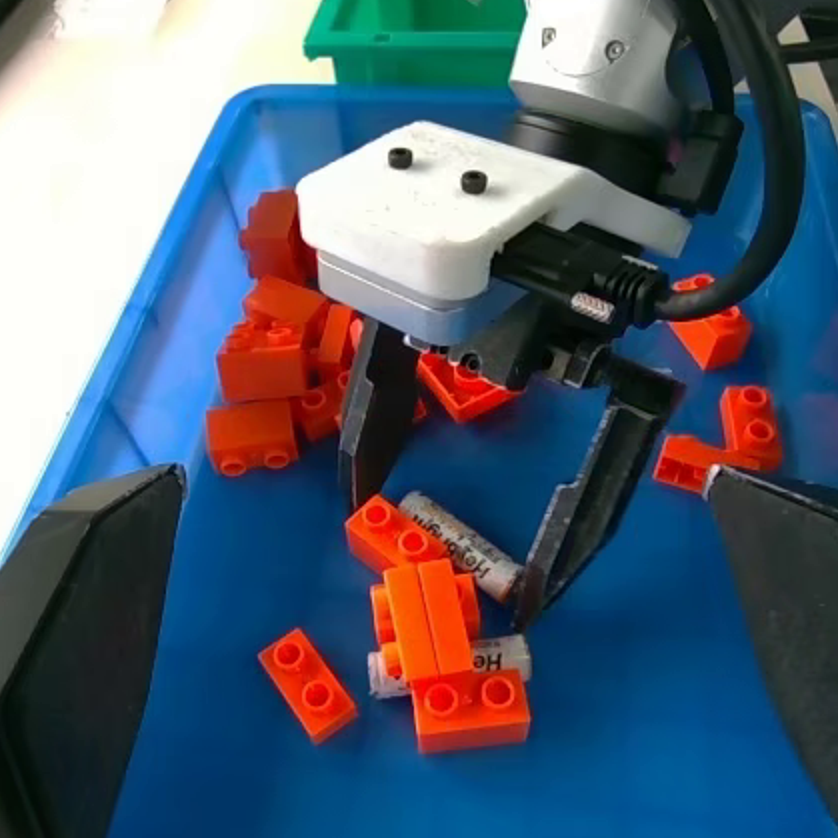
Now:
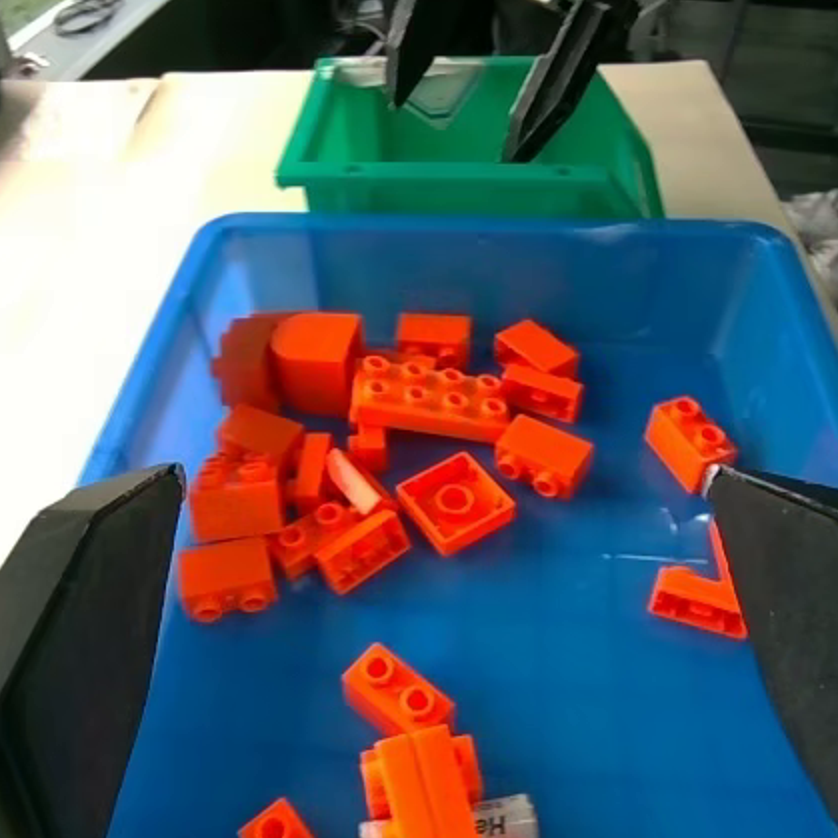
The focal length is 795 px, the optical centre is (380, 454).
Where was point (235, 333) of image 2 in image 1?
[263, 206]
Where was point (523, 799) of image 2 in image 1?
[518, 639]
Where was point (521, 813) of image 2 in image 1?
[516, 650]
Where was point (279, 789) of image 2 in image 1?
[295, 620]
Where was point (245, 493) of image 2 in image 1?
[271, 356]
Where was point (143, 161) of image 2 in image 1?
[175, 39]
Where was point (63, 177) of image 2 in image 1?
[96, 55]
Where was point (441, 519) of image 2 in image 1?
[456, 387]
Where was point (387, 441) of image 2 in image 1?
hidden
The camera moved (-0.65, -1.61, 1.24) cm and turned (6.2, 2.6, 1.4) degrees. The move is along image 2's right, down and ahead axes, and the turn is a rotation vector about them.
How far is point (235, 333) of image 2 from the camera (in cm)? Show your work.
Match in image 1: (263, 206)
Lens distortion: small
With the camera's turn undone = (263, 206) rotated by (-6.2, -2.6, -1.4) degrees = (225, 299)
Disparity in y = 299 - 333 = -34 px
Pixels from centre = 299 - 454 = -155 px
Depth = (focal length × move down - pixels from centre × move ahead) / disparity = (795 × (-1.61) - (-155) × 1.24) / (-34) = (-1279.95 - (-192.2)) / (-34) = -1087.75 / (-34) = 32.0 cm
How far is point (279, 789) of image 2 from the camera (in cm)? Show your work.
Match in image 1: (295, 620)
Lens distortion: small
With the camera's turn undone = (295, 620) rotated by (-6.2, -2.6, -1.4) degrees = (261, 716)
Disparity in y = 716 - 789 = -73 px
Pixels from centre = 716 - 454 = 262 px
Depth = (focal length × move down - pixels from centre × move ahead) / disparity = (795 × (-1.61) - 262 × 1.24) / (-73) = (-1279.95 - 324.88) / (-73) = -1604.83 / (-73) = 22.0 cm
